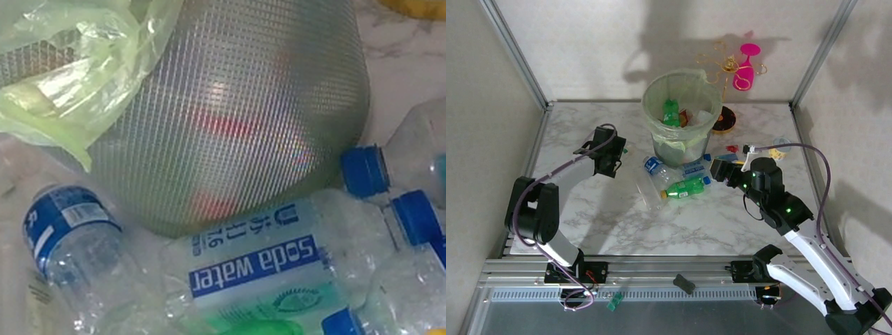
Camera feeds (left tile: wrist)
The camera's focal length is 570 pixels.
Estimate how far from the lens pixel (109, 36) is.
About 196 mm from the camera.
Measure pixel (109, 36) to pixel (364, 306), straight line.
It comes to 201 mm.
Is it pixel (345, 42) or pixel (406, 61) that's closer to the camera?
Pixel (345, 42) sits closer.
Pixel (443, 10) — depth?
I'd say 424 mm.
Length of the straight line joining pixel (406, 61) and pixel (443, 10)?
Straight line: 46 mm.
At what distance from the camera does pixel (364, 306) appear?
309 mm or so.
